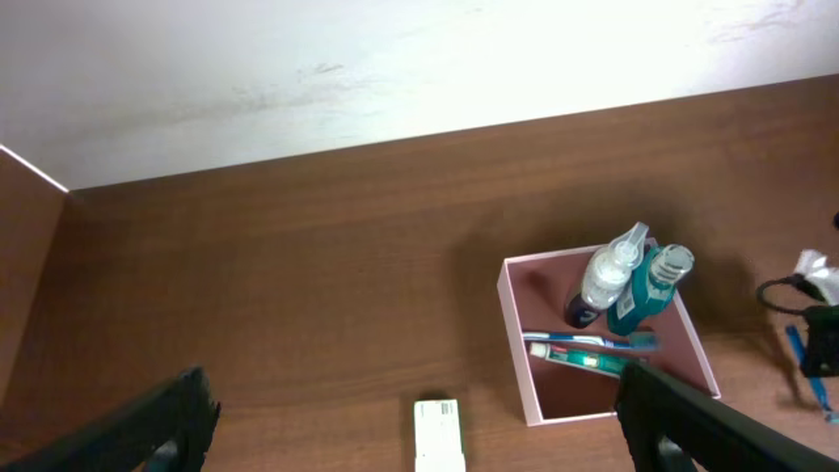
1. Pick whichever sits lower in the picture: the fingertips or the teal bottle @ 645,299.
The fingertips are lower in the picture.
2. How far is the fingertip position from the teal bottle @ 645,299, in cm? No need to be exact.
Distance from the claw tips to the teal bottle @ 645,299 is estimated at 44 cm.
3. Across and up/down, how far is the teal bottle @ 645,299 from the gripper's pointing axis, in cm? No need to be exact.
The sideways and vertical offset from the gripper's axis to the teal bottle @ 645,299 is 24 cm to the right and 19 cm down.
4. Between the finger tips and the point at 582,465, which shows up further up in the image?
The finger tips are further up in the image.
